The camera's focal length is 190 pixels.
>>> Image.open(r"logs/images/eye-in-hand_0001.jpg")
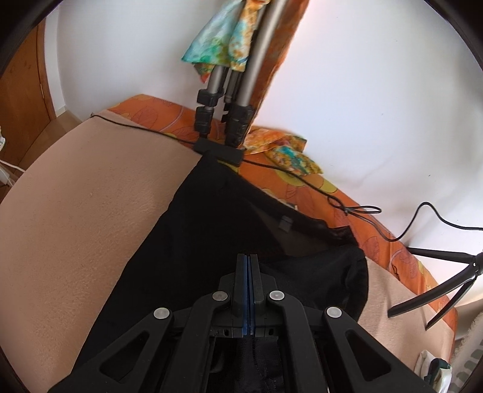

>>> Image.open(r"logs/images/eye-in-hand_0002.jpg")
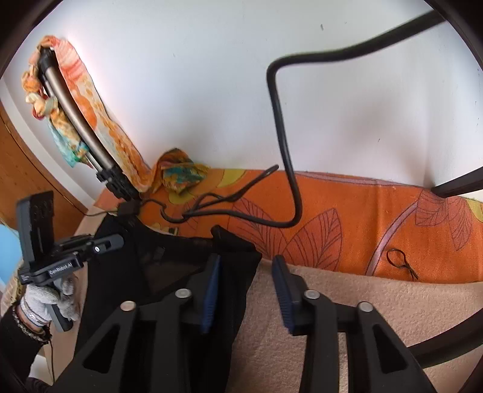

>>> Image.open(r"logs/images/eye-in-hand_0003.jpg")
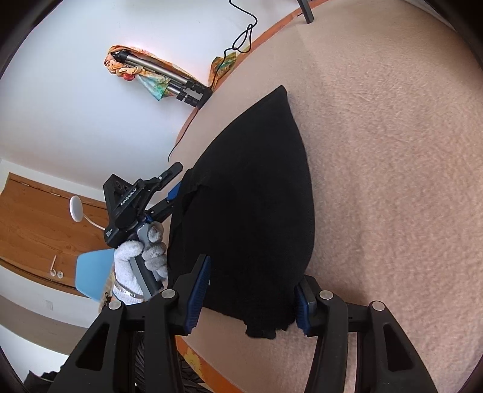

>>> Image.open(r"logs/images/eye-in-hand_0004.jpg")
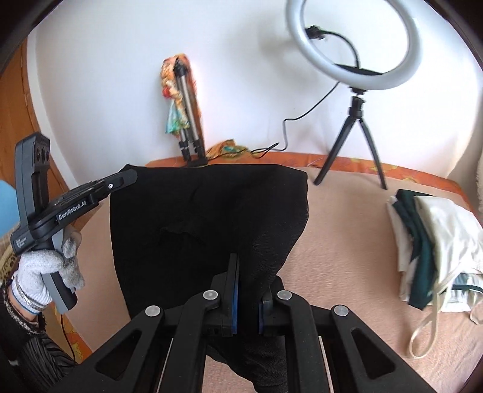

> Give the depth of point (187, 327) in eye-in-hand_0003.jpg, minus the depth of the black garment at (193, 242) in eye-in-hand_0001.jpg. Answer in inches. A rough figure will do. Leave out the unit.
-4
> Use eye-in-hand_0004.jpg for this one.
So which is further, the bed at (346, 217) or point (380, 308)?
bed at (346, 217)
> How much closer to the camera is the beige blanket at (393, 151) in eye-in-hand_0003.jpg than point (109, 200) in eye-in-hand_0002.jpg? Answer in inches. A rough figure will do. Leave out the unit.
11
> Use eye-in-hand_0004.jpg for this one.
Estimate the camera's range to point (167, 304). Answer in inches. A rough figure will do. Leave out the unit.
6
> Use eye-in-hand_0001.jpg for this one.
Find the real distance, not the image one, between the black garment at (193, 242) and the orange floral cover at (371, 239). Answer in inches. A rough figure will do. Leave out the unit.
10
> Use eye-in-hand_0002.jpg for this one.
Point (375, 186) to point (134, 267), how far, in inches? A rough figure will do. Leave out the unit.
10
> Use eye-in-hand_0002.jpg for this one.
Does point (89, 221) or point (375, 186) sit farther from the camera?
point (89, 221)
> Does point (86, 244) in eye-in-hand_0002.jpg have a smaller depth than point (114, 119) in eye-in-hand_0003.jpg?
yes
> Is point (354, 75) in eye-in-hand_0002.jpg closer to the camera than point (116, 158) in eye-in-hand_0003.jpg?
yes
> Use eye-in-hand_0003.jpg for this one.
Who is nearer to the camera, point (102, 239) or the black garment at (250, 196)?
black garment at (250, 196)
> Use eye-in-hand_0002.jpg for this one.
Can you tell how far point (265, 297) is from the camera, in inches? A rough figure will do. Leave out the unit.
4
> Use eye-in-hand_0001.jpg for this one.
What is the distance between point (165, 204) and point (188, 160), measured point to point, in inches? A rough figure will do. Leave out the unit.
3
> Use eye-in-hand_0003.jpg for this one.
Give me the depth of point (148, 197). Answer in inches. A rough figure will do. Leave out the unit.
10
